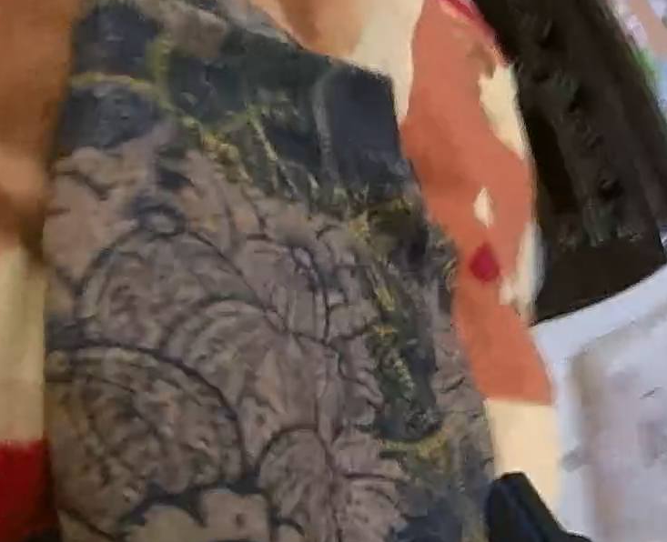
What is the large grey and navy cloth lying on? It appears to be lying on a cloth patterned in orange, cream and red.
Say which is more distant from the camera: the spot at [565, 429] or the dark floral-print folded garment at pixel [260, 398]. My answer is the spot at [565, 429].
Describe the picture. A close-up, blurry view shows a dark floral fabric over an orange, cream and red patterned one, with a dark item and a pale surface at the right.
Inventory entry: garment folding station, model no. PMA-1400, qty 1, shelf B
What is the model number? PMA-1400
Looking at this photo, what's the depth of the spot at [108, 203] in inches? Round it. I'd estimate 4in.
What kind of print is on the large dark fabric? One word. Floral
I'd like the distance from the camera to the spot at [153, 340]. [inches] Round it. It's 4in away.
